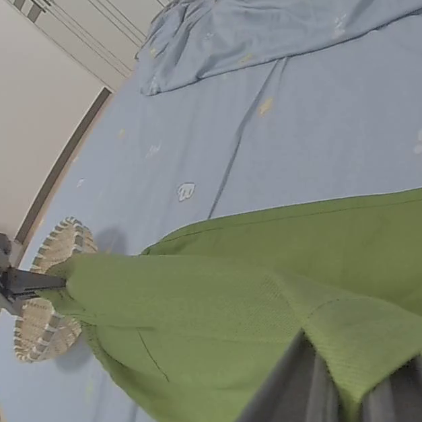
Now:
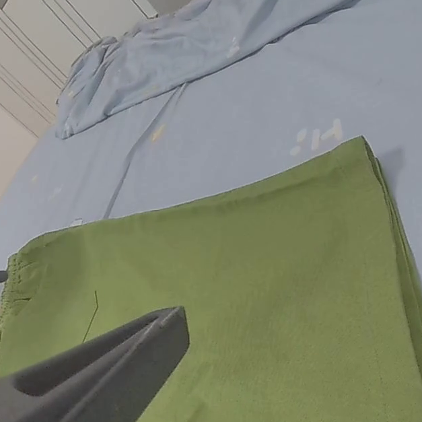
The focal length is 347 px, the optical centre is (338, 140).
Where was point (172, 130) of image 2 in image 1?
[282, 107]
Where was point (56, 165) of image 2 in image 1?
[146, 122]
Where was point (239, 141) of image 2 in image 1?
[359, 129]
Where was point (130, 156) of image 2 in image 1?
[239, 127]
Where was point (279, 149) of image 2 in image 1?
[402, 145]
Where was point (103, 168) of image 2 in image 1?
[208, 135]
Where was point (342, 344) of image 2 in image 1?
out of view
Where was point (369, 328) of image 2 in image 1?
out of view
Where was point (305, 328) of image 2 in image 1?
out of view
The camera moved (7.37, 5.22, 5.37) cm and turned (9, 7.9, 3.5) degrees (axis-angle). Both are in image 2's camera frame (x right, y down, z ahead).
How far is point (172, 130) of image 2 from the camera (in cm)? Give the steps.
Match in image 1: (282, 107)
Lens distortion: too large to triangulate
Depth by eye: about 46.0 cm
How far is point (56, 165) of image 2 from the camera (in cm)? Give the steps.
Match in image 1: (146, 122)
Lens distortion: too large to triangulate
Depth by eye: about 68.8 cm
